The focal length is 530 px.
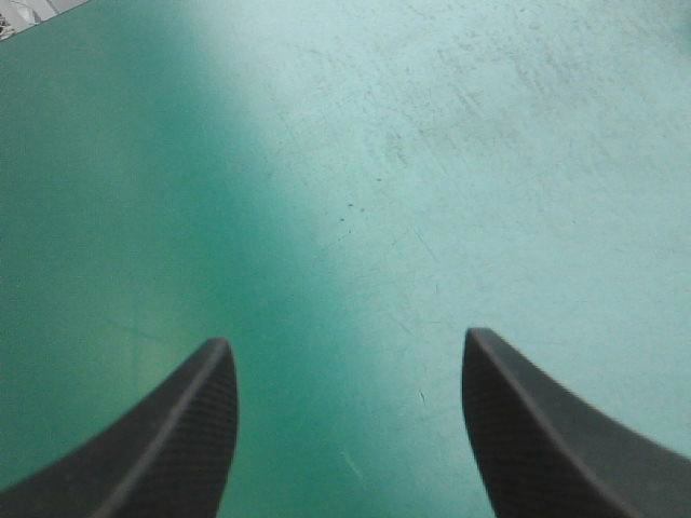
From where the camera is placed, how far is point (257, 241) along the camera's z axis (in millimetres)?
404

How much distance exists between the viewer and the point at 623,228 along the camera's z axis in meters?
0.343

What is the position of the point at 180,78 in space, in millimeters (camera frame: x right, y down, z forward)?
(-156, -151, 524)

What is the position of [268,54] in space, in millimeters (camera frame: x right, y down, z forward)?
(-70, -171, 513)

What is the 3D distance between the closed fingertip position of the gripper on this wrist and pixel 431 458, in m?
0.211

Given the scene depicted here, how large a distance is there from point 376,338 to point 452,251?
0.259 ft

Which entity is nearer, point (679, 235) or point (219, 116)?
point (679, 235)

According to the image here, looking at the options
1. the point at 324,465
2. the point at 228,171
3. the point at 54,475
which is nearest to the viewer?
the point at 54,475

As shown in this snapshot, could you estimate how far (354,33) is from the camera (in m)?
0.501

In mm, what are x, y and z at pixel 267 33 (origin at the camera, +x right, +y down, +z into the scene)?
(-73, -196, 529)

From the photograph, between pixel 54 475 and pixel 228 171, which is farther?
pixel 228 171

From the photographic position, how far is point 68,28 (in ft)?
2.013

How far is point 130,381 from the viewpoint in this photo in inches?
14.48

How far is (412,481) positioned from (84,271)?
11.61 inches

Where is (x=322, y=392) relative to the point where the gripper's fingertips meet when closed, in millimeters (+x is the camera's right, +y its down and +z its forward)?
(-13, 68, 214)

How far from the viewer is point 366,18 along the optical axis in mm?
508

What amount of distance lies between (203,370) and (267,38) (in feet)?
1.577

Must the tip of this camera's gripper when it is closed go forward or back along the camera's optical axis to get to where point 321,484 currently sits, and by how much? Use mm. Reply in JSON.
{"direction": "forward", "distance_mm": 188}

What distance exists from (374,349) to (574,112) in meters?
0.229

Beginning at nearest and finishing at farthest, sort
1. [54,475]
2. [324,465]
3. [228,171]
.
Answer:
1. [54,475]
2. [324,465]
3. [228,171]

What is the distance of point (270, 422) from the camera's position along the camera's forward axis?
33.2 centimetres

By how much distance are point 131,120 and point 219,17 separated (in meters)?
0.148

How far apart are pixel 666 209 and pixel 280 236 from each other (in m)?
0.260

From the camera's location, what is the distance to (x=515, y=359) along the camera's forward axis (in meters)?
0.099

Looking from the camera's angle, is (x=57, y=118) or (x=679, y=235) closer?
(x=679, y=235)

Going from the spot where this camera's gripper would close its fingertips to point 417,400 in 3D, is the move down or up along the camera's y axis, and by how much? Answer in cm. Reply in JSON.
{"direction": "down", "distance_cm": 6.9}

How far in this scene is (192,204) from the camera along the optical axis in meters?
0.437
